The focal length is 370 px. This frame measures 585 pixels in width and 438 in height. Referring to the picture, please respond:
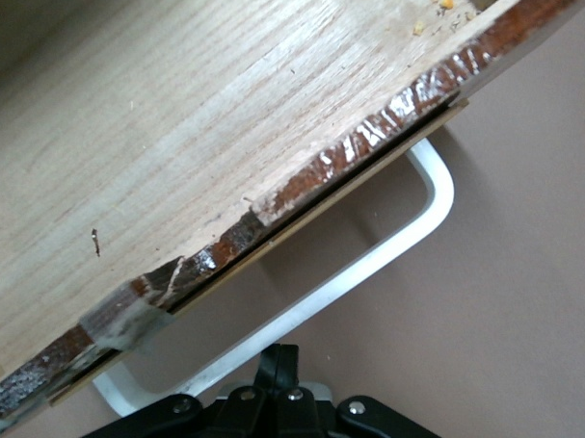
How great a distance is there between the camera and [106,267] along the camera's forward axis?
19.7 centimetres

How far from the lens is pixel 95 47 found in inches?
8.07

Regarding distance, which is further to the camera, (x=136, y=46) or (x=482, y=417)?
(x=482, y=417)

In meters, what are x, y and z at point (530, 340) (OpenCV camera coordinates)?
(0.171, 0.087, 0.260)

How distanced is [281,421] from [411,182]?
0.22m

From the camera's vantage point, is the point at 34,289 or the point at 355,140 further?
the point at 34,289

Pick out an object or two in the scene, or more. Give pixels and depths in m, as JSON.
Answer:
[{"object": "drawer", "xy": [212, 146], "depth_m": 0.191}, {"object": "white handle", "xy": [377, 262], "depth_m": 0.147}]

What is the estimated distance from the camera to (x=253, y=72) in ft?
0.62

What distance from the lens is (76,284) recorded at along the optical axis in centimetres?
20.0

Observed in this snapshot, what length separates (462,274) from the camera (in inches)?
10.65

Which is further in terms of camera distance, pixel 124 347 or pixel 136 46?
pixel 136 46

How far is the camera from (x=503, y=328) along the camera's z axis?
26.4cm

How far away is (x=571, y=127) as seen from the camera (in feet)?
0.85

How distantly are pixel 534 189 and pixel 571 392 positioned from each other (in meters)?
0.15

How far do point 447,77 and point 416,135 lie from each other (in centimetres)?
2.2

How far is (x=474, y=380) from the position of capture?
0.27 meters

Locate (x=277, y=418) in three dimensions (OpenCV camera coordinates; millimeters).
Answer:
(-4, 57, 105)

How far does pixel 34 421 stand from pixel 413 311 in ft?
1.12
